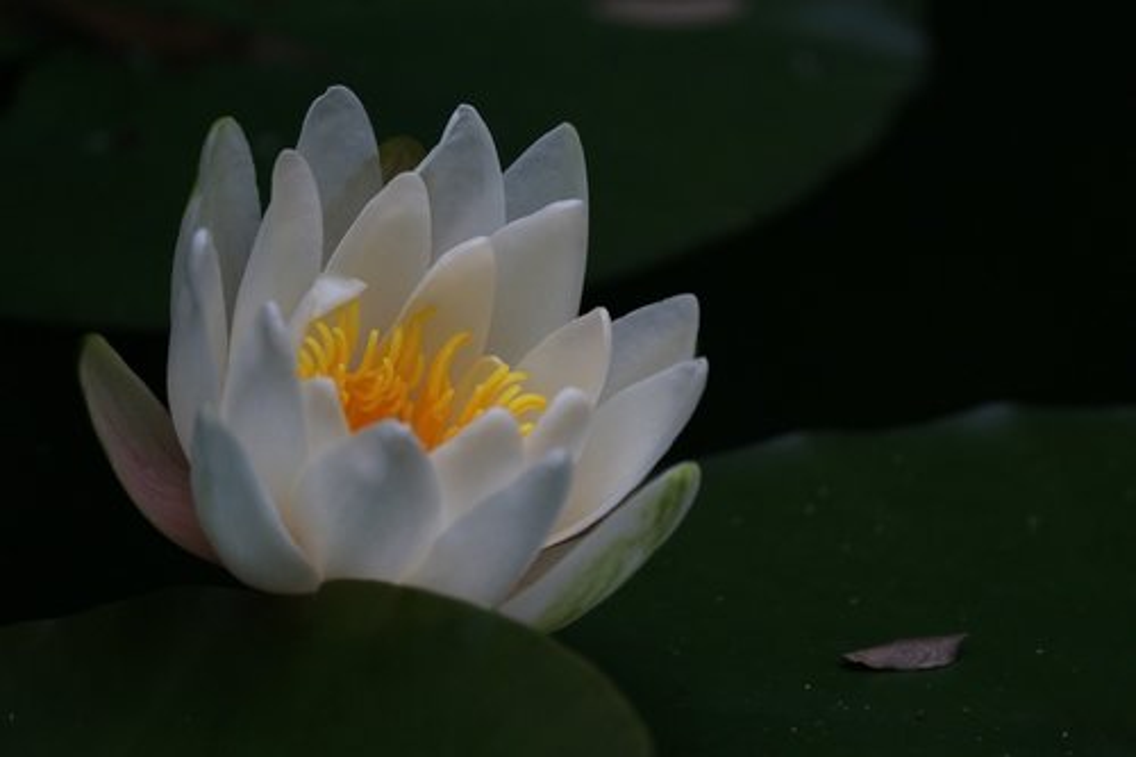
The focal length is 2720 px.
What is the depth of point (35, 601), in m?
0.59
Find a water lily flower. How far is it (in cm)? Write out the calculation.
Location: (403, 378)
Endpoints: (89, 337), (694, 464)
Span in pixels = sqrt((694 - 89)^2 + (464 - 337)^2) = 618 px
True span ≈ 11.0 cm
Depth = focal length * true span / span in pixels = 2720 * 11.0 / 618 = 48.4 cm
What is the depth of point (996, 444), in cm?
61.3
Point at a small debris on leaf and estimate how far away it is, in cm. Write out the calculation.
Location: (909, 653)
Endpoints: (846, 660), (962, 644)
Span in pixels = sqrt((962 - 846)^2 + (660 - 644)^2) = 117 px
True span ≈ 2.2 cm
Depth = focal length * true span / span in pixels = 2720 * 2.2 / 117 = 51.1 cm
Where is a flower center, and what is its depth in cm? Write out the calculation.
Location: (410, 378)
Endpoints: (301, 348), (541, 410)
Span in pixels = sqrt((541 - 301)^2 + (410 - 348)^2) = 248 px
True span ≈ 4.5 cm
Depth = focal length * true span / span in pixels = 2720 * 4.5 / 248 = 49.4 cm
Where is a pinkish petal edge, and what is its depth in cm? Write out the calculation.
Location: (142, 444)
Endpoints: (87, 337), (203, 558)
Span in pixels = sqrt((203 - 87)^2 + (558 - 337)^2) = 250 px
True span ≈ 4.4 cm
Depth = focal length * true span / span in pixels = 2720 * 4.4 / 250 = 47.9 cm
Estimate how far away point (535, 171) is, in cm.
51.4
